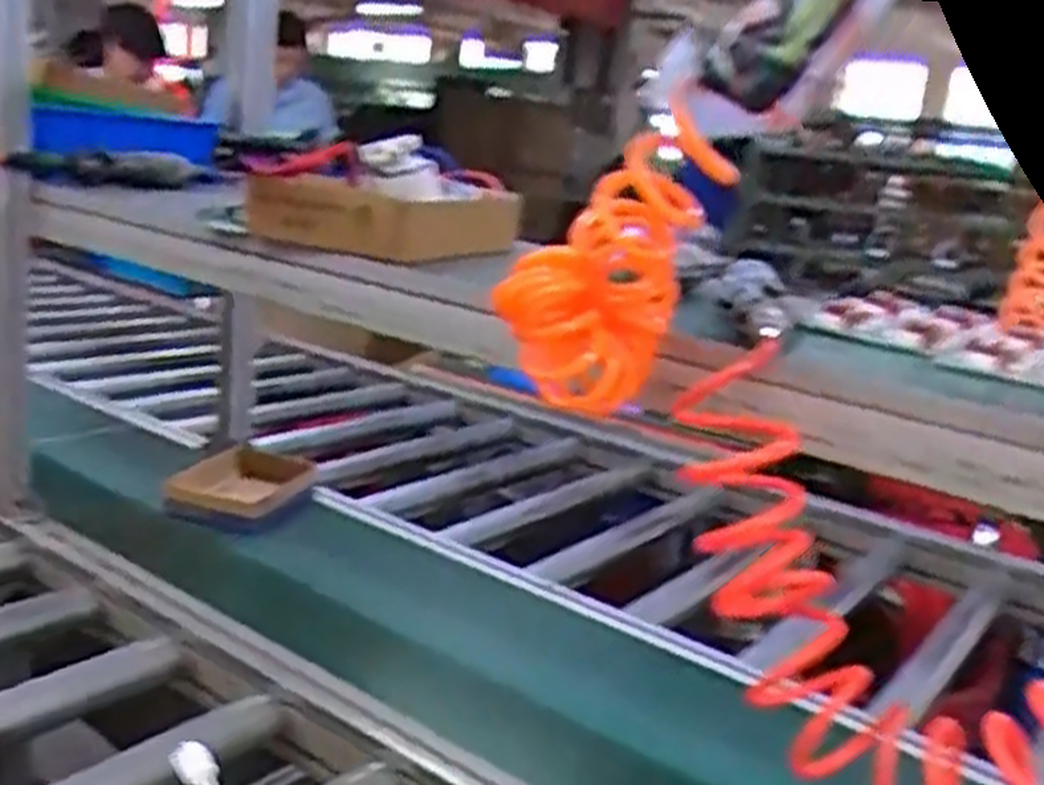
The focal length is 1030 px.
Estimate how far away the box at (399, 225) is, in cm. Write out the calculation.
Edges: (243, 209), (517, 232)
Physical size ≈ 26.5 cm
Apparent size = sqrt((517 - 243)^2 + (232 - 209)^2) = 275 px
Distance from the camera = focal length * physical size / apparent size = 1030 * 26.5 / 275 = 99.3 cm
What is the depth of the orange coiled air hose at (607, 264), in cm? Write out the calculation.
Edges: (732, 163), (529, 378)
Physical size ≈ 18.3 cm
Apparent size = sqrt((732 - 529)^2 + (378 - 163)^2) = 296 px
Distance from the camera = focal length * physical size / apparent size = 1030 * 18.3 / 296 = 63.7 cm
